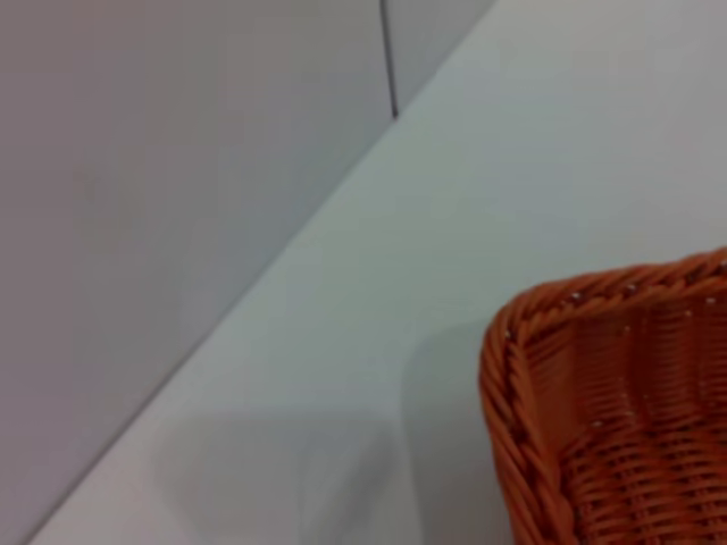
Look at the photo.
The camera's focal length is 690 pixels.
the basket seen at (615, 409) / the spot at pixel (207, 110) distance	225 mm
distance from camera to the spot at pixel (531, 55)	452 mm
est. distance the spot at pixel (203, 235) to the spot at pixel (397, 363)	116 mm
